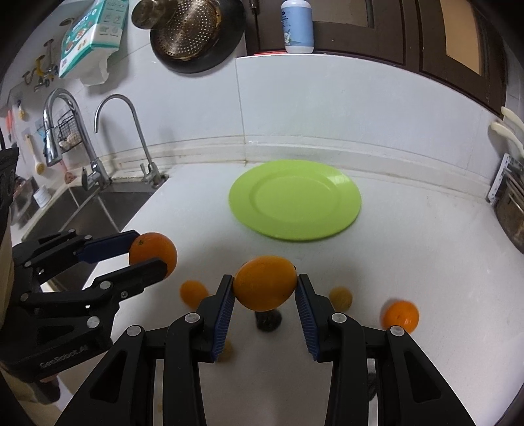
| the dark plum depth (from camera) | 17.8 centimetres |
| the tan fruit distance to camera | 18.8 centimetres |
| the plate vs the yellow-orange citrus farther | the plate |
